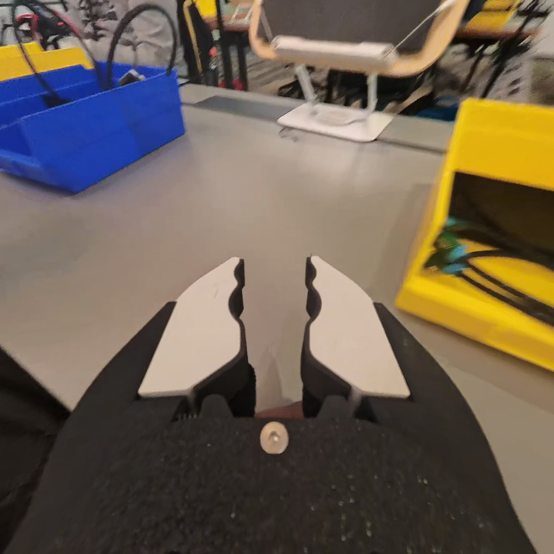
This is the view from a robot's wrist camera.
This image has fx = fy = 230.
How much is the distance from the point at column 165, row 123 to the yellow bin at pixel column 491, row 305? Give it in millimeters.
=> approx. 558mm
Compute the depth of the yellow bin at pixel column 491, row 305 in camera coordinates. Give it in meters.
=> approx. 0.165m
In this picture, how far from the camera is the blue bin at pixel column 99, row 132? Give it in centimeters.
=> approx. 34.7cm
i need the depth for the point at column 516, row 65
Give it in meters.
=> approx. 1.504m
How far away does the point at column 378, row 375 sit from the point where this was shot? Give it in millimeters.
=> approx. 66mm
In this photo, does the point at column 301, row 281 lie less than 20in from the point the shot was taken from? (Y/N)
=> Y
